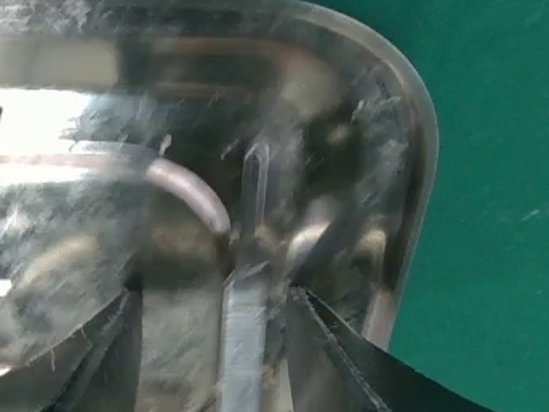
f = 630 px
how far apart the point at (92, 361) and the point at (264, 230)
Use centimeters. Digits only.
Answer:
5.4
Can you tell me which is farther away, the point at (231, 300) or the point at (472, 21)?
Answer:
point at (231, 300)
Find the real distance, not the image one, between the point at (32, 302) and the point at (472, 21). Use centimeters. Digits only.
Answer:
11.1
Identify the one closer to the camera: the point at (92, 361) or the point at (440, 145).
Answer:
point at (92, 361)
How far is the point at (32, 302) from me, looking through this camera (centimeters)? Digits only.
Answer:
14.3
